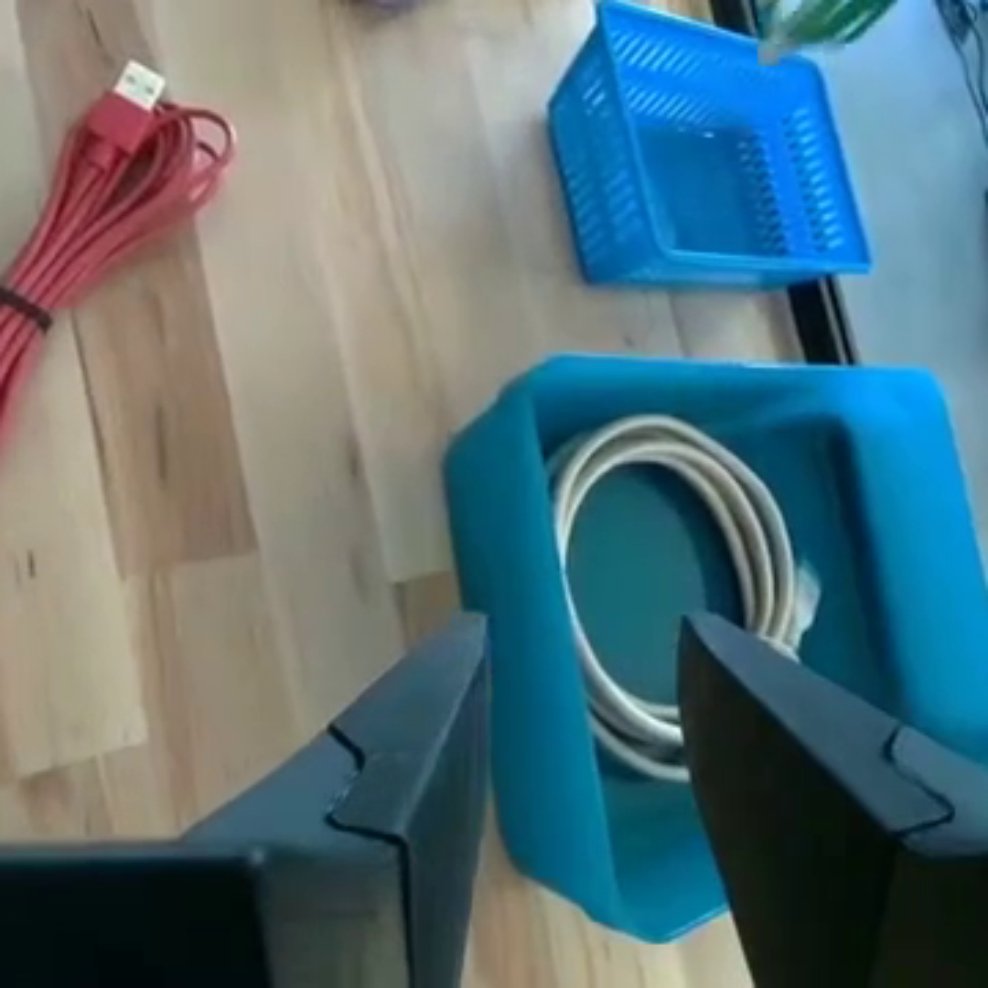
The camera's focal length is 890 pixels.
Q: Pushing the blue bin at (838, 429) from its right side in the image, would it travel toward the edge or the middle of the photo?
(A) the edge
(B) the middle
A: (B) the middle
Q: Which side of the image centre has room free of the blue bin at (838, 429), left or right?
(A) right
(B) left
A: (B) left
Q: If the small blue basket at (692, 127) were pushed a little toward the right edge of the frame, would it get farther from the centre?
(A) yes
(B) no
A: (A) yes
